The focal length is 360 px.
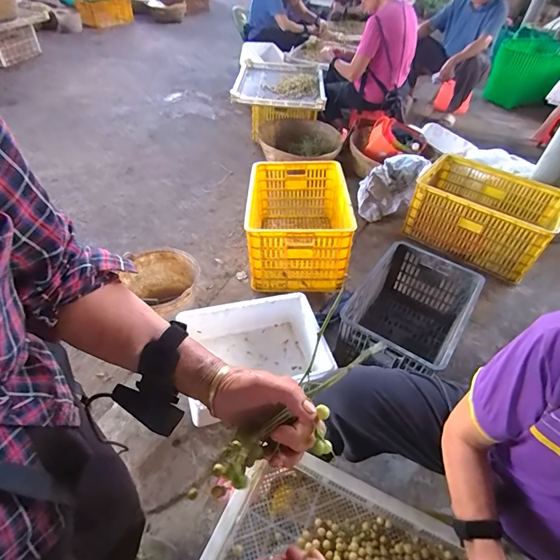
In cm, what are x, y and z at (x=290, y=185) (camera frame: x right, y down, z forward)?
(5.4, -48.7, 185.5)

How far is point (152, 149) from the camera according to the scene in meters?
2.564

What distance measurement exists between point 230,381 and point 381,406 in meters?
0.505

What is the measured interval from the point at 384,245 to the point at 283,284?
0.714 metres

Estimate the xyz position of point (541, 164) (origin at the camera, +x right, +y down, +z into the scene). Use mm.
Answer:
(1314, -581, 1809)

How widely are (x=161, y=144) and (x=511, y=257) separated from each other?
2.327m

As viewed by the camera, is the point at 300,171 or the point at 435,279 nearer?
the point at 435,279

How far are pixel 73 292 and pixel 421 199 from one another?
1.656 metres

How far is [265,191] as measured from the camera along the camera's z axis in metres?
1.882

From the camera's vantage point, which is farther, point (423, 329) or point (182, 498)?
point (423, 329)

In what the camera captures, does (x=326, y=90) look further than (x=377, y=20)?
Yes

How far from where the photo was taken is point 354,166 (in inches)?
89.65

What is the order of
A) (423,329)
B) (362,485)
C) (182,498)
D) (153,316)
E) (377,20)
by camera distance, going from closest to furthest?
(153,316) → (362,485) → (182,498) → (423,329) → (377,20)

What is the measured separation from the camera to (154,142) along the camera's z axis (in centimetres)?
261.8

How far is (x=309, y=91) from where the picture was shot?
2.512 metres

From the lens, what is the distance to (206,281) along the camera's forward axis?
1.571m

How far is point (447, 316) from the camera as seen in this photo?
144.4 cm

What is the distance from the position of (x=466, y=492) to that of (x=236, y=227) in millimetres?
1563

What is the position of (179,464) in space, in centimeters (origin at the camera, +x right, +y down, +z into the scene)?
(-30.2, 55.6, 108.6)

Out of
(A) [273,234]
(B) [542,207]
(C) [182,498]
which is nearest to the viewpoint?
(C) [182,498]

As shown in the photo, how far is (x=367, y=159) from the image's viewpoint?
2.078 m

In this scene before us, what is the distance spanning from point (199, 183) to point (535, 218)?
6.039 feet

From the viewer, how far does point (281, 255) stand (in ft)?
4.664
